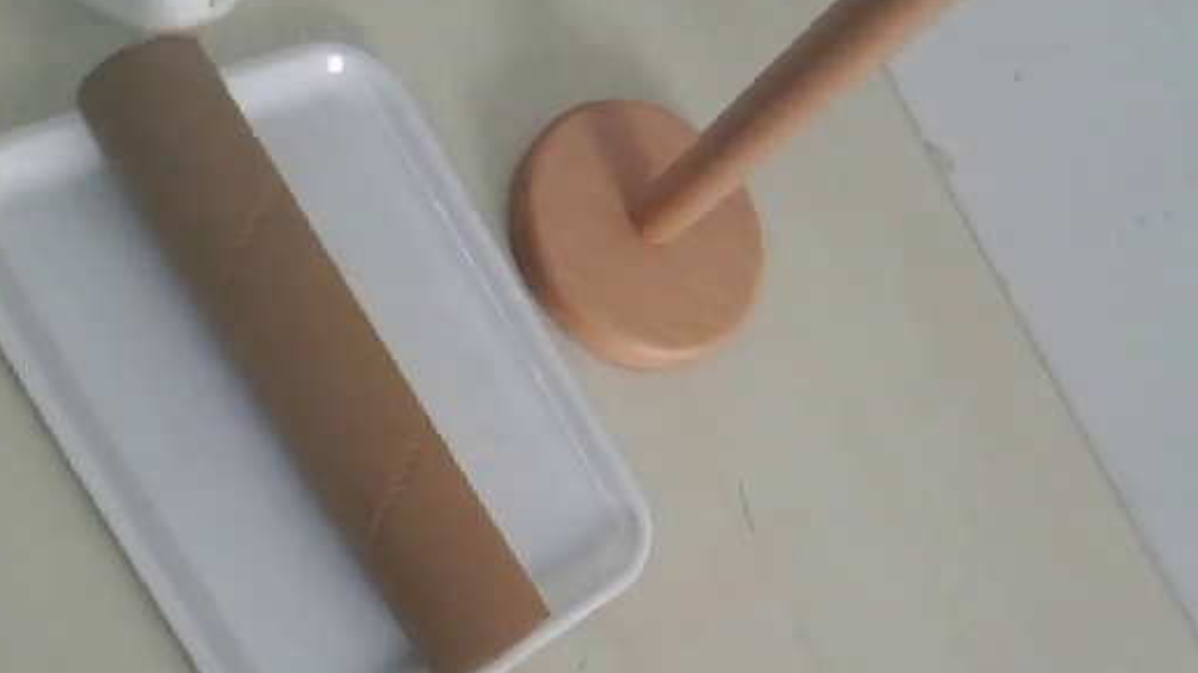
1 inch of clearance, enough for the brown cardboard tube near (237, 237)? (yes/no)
no
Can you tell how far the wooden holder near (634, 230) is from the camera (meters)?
I'd say 0.527 meters.
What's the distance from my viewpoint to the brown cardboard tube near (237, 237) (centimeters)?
Close to 39.8 centimeters.
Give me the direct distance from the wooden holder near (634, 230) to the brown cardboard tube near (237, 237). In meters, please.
Close to 0.194 meters.
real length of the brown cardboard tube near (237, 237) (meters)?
About 0.249 meters, I think.
